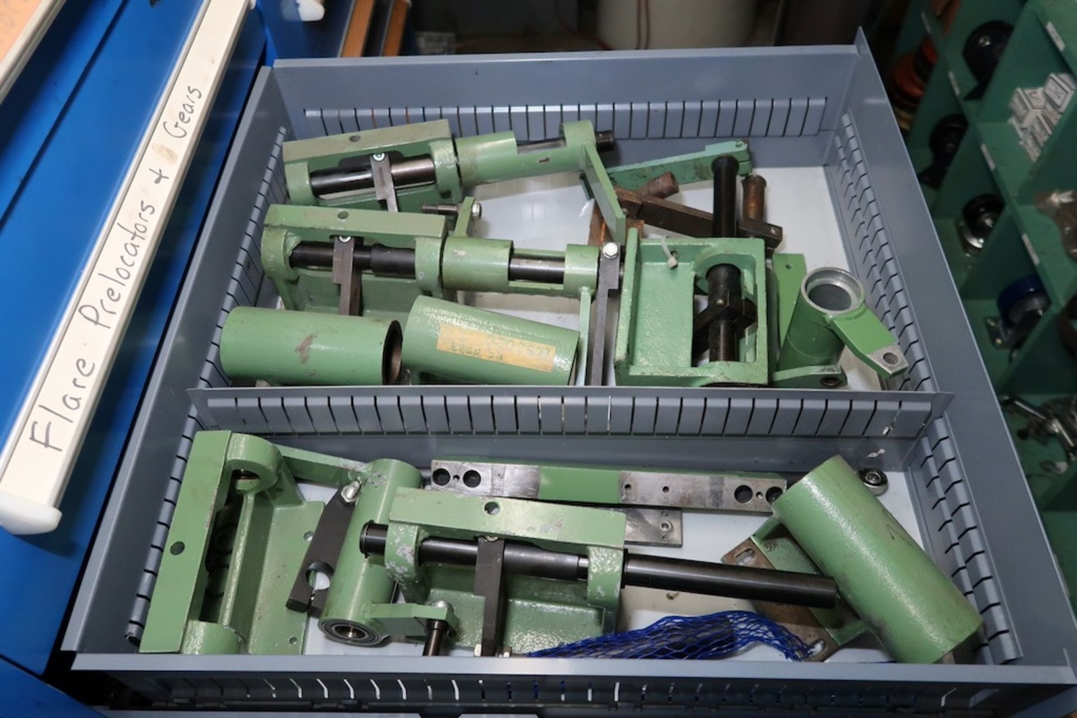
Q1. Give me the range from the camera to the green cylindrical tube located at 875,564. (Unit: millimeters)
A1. 801 mm from the camera.

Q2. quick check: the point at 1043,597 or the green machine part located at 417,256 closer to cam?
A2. The point at 1043,597 is nearer the lens.

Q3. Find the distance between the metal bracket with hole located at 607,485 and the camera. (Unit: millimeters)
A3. Maybe 910 mm.

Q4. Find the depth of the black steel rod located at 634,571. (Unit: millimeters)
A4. Roughly 797 mm from the viewpoint.

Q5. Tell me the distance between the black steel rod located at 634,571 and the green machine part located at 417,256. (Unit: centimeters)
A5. Roughly 36.0 cm.

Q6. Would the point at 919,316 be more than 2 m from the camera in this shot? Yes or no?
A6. no

